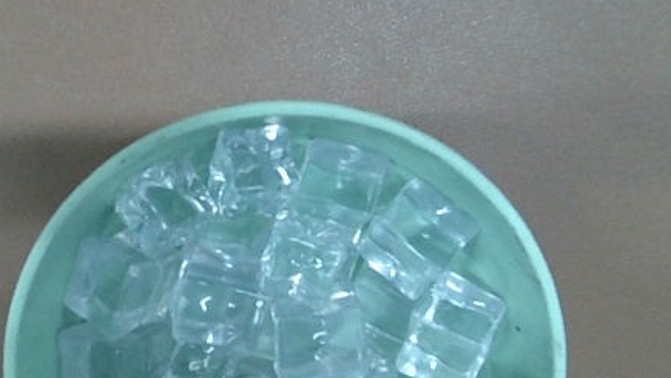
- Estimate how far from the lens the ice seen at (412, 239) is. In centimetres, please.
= 15.8
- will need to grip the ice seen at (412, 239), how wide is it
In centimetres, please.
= 2.6
